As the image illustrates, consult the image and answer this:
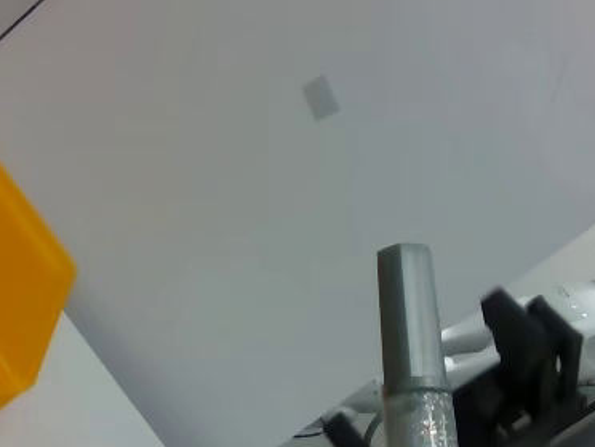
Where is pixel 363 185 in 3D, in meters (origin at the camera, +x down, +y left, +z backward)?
(-0.030, -0.051, -0.772)

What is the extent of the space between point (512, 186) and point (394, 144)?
94mm

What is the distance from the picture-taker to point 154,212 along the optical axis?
794 mm

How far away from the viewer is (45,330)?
19.44 inches

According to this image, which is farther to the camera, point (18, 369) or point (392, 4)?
point (392, 4)

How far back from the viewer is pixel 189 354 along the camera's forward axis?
0.801 m

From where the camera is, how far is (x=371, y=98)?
76.6 cm

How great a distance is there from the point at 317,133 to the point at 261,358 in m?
0.187

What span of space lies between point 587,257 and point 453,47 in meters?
1.830

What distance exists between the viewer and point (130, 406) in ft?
2.487

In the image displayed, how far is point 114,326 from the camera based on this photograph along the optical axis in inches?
31.70

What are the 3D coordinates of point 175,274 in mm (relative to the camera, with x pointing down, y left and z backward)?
(42, 100, -796)

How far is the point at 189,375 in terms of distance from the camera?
2.633 ft

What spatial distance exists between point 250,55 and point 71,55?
146mm

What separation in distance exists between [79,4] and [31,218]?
336mm

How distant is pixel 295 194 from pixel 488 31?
0.186 metres

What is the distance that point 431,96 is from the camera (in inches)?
29.95

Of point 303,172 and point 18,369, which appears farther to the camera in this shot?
point 303,172

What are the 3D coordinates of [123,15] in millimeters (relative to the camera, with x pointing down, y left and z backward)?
(-166, 138, -781)

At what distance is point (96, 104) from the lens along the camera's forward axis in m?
0.790
